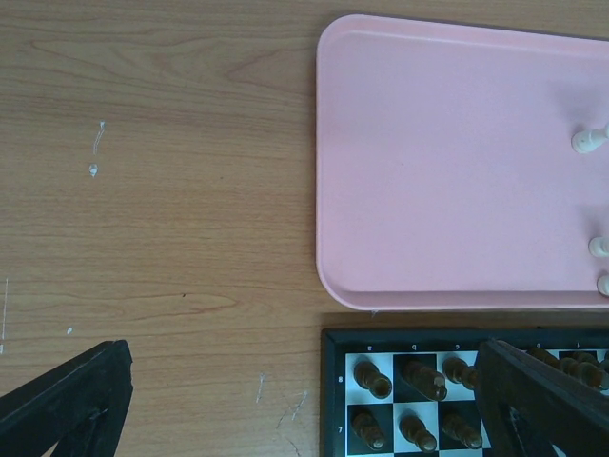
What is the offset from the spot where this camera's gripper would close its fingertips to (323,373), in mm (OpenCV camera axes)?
(14, 61, 153)

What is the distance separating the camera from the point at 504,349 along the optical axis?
0.083 m

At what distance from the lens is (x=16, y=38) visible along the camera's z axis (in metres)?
0.256

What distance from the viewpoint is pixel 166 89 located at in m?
0.266

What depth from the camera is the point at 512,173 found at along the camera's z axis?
29.6 cm

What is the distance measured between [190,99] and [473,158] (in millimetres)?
220

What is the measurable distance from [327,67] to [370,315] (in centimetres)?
18.9

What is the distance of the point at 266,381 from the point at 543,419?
8.12 inches

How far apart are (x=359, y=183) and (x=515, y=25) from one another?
0.203 metres

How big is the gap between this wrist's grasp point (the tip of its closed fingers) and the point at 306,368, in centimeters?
17.2

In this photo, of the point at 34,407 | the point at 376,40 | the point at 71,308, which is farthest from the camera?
the point at 376,40

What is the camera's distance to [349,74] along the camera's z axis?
0.937ft

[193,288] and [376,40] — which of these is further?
[376,40]

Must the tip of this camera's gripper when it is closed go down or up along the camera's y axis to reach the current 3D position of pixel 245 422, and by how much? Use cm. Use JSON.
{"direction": "down", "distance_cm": 9.3}

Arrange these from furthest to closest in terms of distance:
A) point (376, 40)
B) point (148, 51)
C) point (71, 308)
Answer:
1. point (376, 40)
2. point (148, 51)
3. point (71, 308)

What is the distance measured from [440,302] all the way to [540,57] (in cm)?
22.8

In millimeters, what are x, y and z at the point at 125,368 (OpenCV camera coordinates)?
(-44, 35, 92)

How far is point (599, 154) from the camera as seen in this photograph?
0.309 m

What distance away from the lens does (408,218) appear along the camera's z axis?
27.9cm

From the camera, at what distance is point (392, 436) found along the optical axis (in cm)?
24.3

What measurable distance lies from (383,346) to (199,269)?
0.134 meters

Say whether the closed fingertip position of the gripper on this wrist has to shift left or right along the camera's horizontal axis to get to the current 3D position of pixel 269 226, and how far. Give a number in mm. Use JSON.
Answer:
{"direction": "left", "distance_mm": 23}

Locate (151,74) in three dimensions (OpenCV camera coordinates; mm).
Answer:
(-107, -112, 266)

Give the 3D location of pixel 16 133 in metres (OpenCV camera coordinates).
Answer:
(-0.191, -0.065, 0.248)

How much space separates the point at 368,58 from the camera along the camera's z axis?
290 mm

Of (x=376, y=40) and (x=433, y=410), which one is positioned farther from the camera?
(x=376, y=40)
